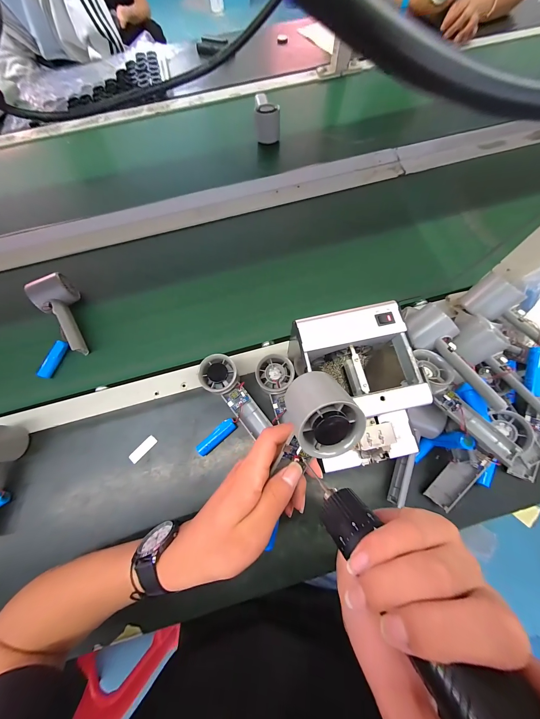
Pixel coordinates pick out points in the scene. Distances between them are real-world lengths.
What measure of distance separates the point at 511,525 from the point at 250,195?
1.520m

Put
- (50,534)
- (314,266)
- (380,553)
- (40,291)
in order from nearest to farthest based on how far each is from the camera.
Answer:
(380,553)
(50,534)
(40,291)
(314,266)

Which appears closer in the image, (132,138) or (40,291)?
(40,291)

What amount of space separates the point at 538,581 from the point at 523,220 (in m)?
1.316

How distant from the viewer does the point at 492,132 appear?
595mm

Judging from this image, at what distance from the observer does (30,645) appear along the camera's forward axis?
24.4 centimetres

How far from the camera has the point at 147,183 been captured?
1315mm

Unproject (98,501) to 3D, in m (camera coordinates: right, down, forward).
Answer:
(-0.255, 0.211, 0.382)

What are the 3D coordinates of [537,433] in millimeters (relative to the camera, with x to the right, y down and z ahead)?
(390, 108, 375)

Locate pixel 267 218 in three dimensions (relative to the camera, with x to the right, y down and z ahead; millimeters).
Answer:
(-6, -313, 570)

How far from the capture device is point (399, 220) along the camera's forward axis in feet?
1.691

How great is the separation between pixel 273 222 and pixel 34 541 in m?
0.701

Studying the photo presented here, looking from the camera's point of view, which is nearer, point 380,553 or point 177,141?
point 380,553

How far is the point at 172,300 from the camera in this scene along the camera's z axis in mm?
519

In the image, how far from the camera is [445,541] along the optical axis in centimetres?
15.1

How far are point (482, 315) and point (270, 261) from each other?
39.7 centimetres

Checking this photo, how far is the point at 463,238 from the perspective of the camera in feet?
1.696

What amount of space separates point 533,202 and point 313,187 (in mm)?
411

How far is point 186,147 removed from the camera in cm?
123.2

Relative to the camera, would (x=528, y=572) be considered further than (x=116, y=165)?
No

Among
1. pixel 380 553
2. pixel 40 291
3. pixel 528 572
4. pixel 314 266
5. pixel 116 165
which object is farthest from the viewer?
pixel 116 165

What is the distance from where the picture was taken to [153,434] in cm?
40.6

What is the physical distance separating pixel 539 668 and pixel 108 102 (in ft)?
3.621
